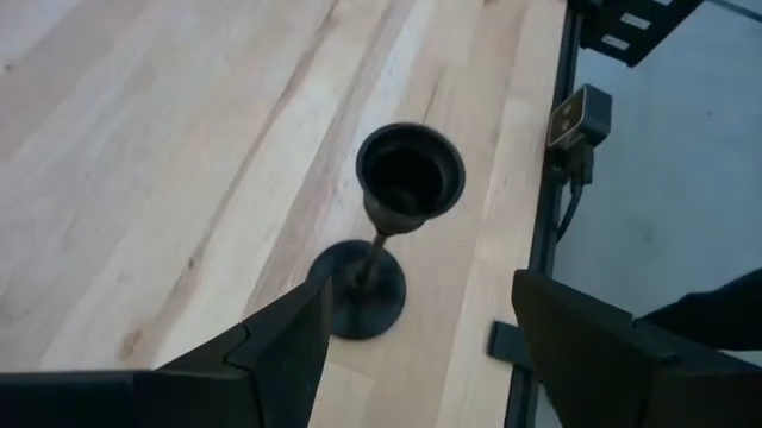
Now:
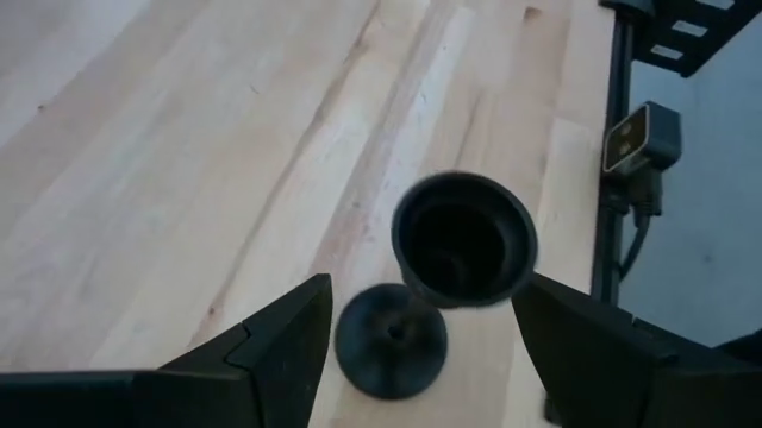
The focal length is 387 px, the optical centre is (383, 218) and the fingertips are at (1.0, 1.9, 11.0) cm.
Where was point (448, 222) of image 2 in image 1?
[402, 164]
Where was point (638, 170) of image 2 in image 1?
[575, 145]
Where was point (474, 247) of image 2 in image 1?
[422, 185]
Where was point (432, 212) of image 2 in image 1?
[390, 155]
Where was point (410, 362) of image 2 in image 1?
[372, 304]
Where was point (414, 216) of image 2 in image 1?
[375, 157]
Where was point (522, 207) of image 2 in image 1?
[457, 154]
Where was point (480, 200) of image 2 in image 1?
[426, 146]
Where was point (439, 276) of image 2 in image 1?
[394, 208]
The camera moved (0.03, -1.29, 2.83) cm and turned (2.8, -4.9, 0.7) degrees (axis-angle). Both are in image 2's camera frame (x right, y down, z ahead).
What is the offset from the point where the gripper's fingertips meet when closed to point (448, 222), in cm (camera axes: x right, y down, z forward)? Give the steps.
Same point in image 1: (402, 164)
Lens distortion: small
Without the rotation = (402, 164) rotated by (-2.8, 4.9, -0.7) degrees = (435, 182)
Disparity in y = 182 − 222 = -40 px
Pixels from centre = 182 − 218 = -36 px
Depth = (focal length × move down − pixels from centre × move ahead) / disparity = (387 × (-1.29) − (-36) × 2.83) / (-40) = (-499.23 − (-101.88)) / (-40) = -397.35 / (-40) = 9.9 cm
Right of the camera = (x − centre x) × depth / focal length = (448 − 383) × 9.9 / 387 = 1.7 cm
Down from the camera = (y − centre y) × depth / focal length = (222 − 218) × 9.9 / 387 = 0.1 cm
Offset = (right, down, depth) − fingertips = (1.7, 0.1, 9.9) − (1.0, 1.9, 11.0) = (0.7, -1.8, -1.1) cm
Between the fingers? no
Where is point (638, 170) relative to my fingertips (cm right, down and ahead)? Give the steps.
Same point in image 1: (575, 145)
Lens distortion: small
Without the rotation = (575, 145) rotated by (-2.8, 4.9, -0.7) degrees = (615, 159)
Disparity in x = 615 − 638 = -23 px
Pixels from centre = 615 − 383 = 232 px
Depth = (focal length × move right − pixels from centre × move ahead) / disparity = (387 × 0.03 − 232 × 2.83) / (-23) = (11.61 − 656.56) / (-23) = -644.95 / (-23) = 28.0 cm
Right of the camera ≈ 18.7 cm
Down from the camera ≈ -3.5 cm
Offset = (right, down, depth) − fingertips = (18.7, -3.5, 28.0) − (1.0, 1.9, 11.0) = (17.7, -5.4, 17.0) cm
Between the fingers? no
